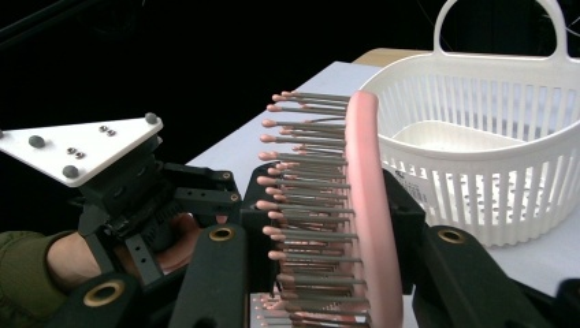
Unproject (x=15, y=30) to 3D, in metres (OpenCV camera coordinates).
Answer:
(-0.666, -0.324, 0.721)

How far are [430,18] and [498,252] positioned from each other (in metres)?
1.306

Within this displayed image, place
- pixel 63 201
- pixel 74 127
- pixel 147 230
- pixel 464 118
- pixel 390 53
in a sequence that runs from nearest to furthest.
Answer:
pixel 74 127
pixel 147 230
pixel 464 118
pixel 390 53
pixel 63 201

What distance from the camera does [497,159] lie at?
0.158 meters

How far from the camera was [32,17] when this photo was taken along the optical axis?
72.4 cm

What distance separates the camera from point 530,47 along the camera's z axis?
109.8 cm

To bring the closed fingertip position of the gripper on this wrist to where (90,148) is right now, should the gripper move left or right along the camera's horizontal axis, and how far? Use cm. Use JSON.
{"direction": "left", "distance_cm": 12.5}

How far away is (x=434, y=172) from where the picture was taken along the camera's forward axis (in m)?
0.189

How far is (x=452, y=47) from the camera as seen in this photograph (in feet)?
4.171

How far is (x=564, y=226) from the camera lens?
0.207 meters

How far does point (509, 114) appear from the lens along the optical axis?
23.4 centimetres

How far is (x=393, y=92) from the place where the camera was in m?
0.286

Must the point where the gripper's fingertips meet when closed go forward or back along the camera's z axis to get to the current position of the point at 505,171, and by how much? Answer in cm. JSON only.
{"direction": "forward", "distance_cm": 5.1}

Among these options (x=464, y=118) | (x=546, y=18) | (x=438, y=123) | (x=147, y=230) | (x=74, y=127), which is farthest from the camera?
(x=546, y=18)

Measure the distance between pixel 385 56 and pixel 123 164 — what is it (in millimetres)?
506

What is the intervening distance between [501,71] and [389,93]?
3.54 inches

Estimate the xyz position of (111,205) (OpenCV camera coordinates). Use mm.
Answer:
(-114, 27, 190)

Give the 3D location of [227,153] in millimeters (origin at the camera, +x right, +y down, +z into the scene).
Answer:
(-102, -17, 492)

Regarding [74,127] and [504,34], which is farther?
[504,34]

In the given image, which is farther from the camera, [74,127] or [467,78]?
[467,78]

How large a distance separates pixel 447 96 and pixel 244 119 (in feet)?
3.031

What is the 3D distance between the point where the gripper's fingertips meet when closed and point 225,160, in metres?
0.385

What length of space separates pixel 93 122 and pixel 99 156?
0.885 m

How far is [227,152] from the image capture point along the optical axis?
1.623 feet

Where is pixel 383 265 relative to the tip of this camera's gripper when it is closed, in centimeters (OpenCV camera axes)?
(1.2, 1.6, -4.7)

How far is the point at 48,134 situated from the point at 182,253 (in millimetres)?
115

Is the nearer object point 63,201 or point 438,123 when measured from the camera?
point 438,123
